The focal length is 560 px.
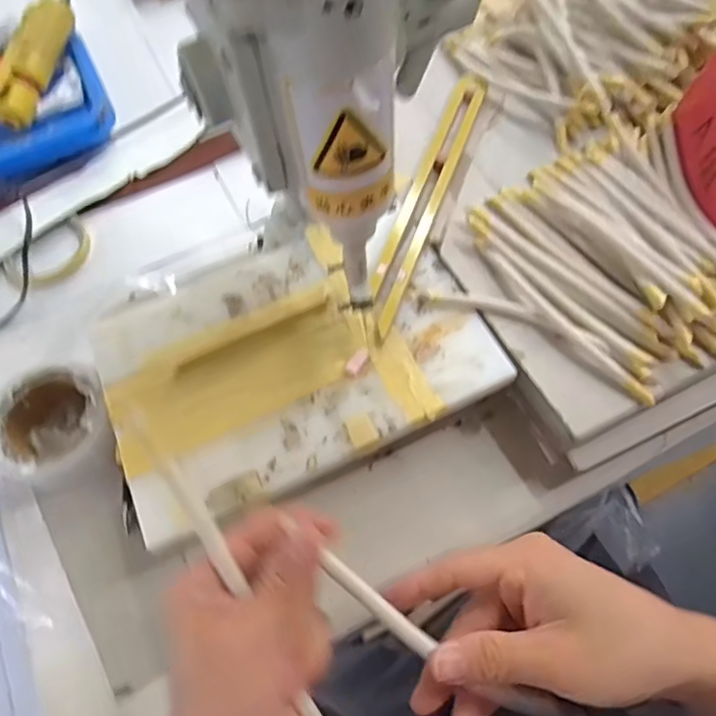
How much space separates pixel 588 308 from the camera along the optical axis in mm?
438

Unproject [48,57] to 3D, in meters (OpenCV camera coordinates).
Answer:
(-0.356, -0.346, 0.641)

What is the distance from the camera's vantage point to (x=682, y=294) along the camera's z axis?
39.8 cm

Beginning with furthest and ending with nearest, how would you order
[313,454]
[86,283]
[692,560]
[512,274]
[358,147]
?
[692,560] → [86,283] → [512,274] → [313,454] → [358,147]

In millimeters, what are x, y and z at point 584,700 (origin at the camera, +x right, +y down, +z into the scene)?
(106, 160, 261)

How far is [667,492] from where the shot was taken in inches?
43.06

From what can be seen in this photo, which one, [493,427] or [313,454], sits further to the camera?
[493,427]

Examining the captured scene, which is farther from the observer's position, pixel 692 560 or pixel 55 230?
pixel 692 560

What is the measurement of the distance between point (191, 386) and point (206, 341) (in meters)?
0.043

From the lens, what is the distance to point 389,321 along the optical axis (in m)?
0.449

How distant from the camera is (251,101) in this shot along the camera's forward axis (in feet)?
0.847

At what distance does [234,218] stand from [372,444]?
1.072 feet

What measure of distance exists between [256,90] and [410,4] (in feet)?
0.342

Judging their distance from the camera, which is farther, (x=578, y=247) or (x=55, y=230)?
(x=55, y=230)

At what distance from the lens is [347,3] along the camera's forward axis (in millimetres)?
213

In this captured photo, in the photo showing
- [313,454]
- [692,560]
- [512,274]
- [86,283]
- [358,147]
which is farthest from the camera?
[692,560]

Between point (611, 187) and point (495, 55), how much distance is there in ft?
0.694

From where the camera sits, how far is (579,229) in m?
0.463

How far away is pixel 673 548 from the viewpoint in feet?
3.628

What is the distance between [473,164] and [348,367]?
0.237 metres

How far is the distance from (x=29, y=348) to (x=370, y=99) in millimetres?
450

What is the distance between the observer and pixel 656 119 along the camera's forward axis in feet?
1.668

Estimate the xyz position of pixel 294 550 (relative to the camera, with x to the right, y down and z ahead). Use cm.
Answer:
(-2.9, 8.8, 25.5)
